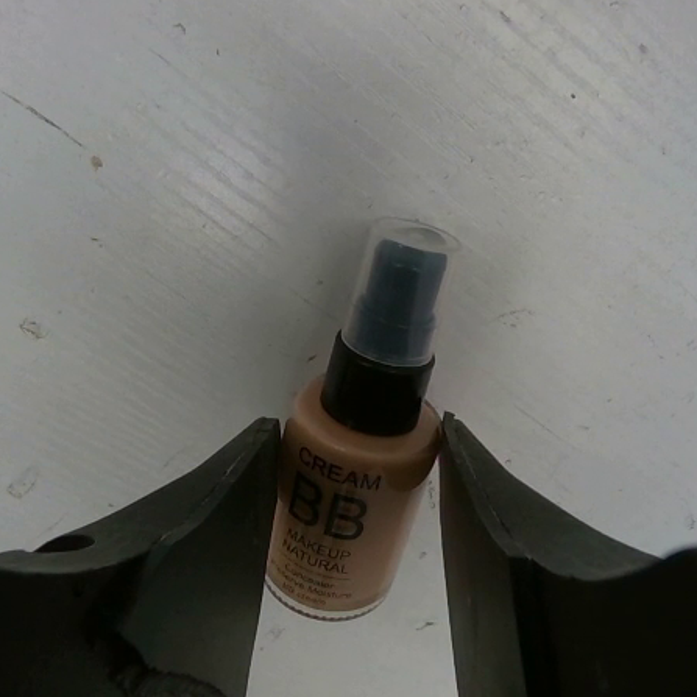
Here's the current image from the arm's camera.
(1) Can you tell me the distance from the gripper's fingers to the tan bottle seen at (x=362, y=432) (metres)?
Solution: roughly 0.019 m
